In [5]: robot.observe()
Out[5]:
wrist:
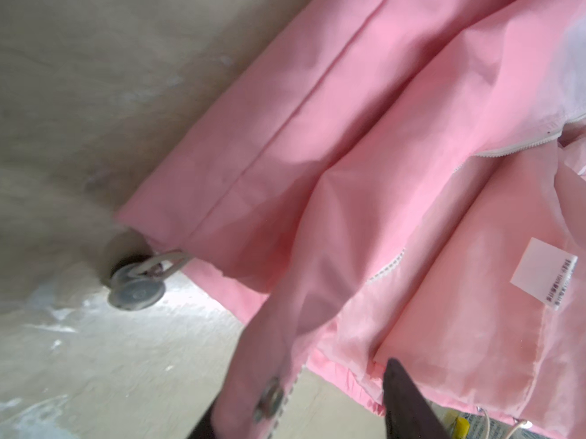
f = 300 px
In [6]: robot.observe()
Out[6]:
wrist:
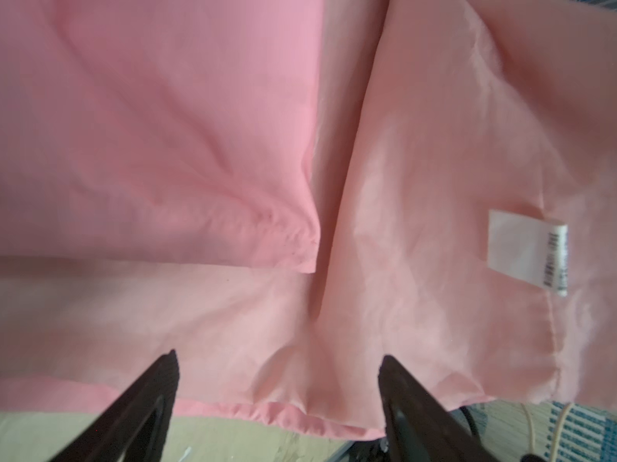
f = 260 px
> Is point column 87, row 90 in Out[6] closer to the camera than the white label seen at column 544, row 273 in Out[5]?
yes
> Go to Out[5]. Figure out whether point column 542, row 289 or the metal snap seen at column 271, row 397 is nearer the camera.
metal snap seen at column 271, row 397
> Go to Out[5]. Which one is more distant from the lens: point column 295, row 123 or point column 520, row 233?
point column 520, row 233
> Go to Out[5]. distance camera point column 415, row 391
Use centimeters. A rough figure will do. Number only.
8
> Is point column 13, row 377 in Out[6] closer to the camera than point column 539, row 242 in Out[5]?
yes
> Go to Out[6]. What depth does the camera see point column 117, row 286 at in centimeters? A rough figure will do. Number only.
11
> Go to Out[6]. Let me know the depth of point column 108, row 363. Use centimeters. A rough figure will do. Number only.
11
